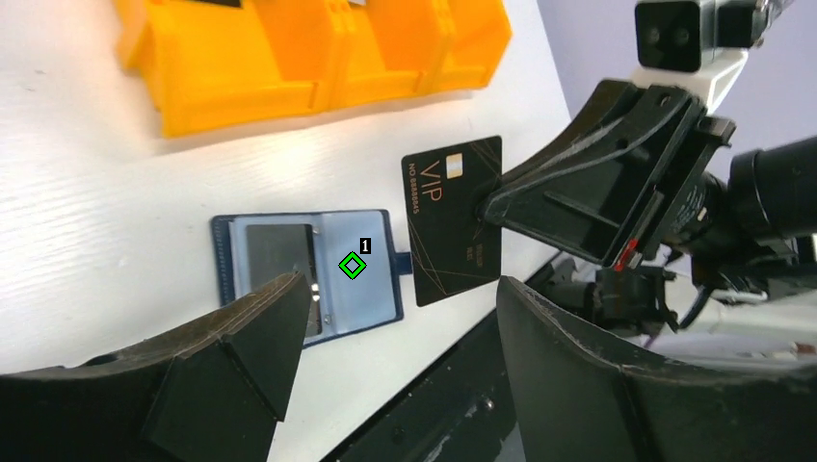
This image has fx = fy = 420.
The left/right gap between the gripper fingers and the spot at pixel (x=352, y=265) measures 4.8 centimetres left.
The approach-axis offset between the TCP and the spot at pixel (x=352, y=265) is 11.7 centimetres.
